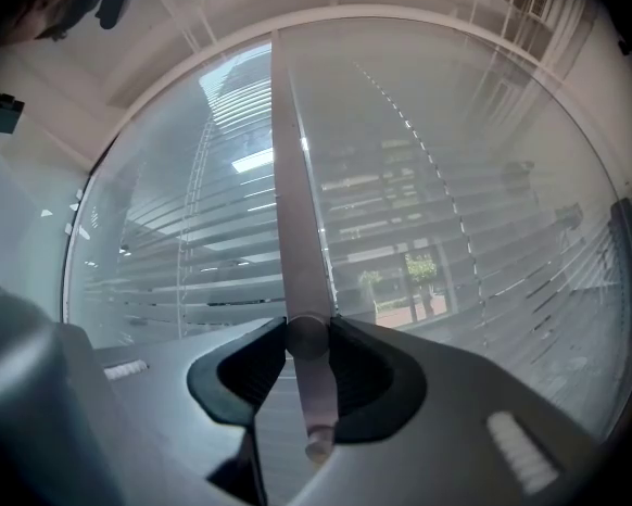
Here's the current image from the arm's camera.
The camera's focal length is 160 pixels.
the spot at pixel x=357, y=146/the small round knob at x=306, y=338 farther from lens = spot at pixel x=357, y=146
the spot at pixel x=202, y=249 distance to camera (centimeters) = 19
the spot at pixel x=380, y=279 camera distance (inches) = 6
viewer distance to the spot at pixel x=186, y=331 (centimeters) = 17
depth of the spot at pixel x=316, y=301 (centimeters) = 11
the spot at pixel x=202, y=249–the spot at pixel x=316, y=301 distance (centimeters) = 17
